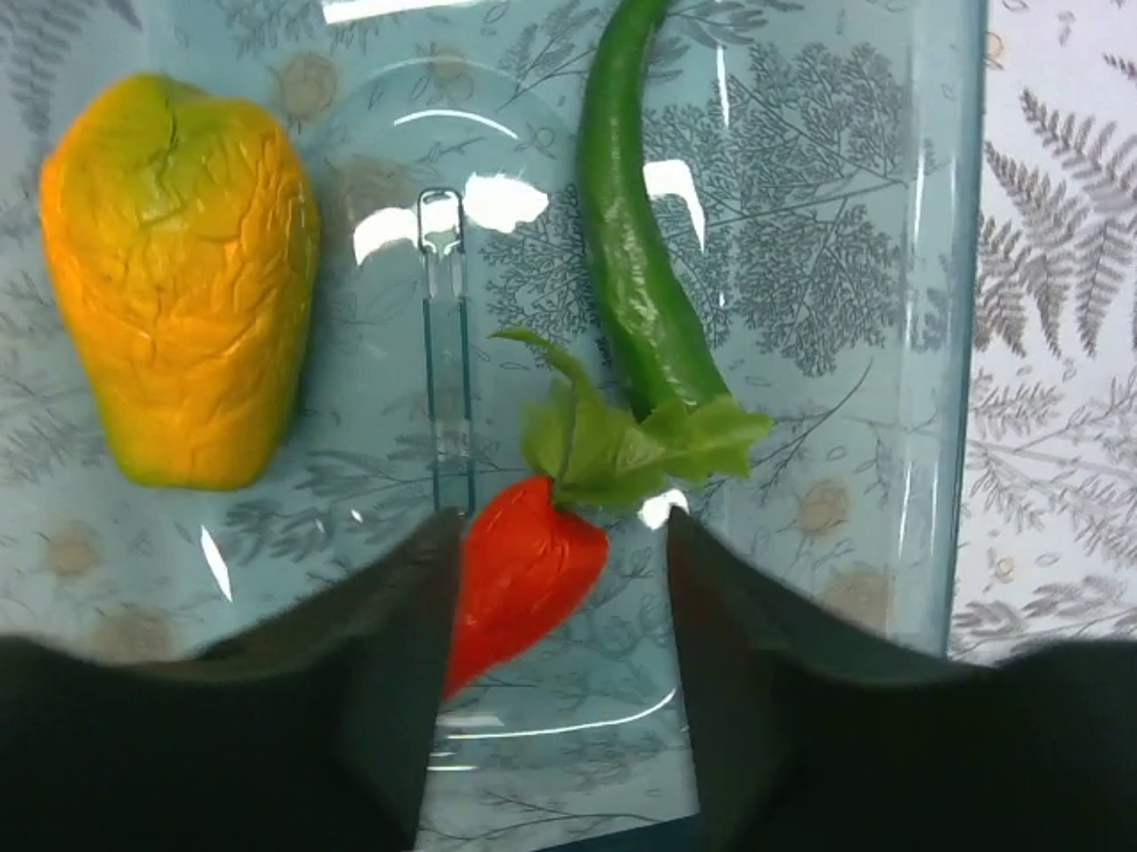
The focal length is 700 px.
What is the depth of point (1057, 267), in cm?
23.6
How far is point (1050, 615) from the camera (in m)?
0.257
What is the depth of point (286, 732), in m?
0.057
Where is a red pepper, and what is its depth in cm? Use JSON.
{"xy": [535, 558], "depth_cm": 18.0}
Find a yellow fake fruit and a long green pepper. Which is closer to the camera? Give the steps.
Yellow fake fruit: at (180, 217), depth ~ 16.1 cm
Long green pepper: at (649, 318), depth ~ 20.4 cm
Compare the depths: 16.1 < 20.4
Answer: yellow fake fruit
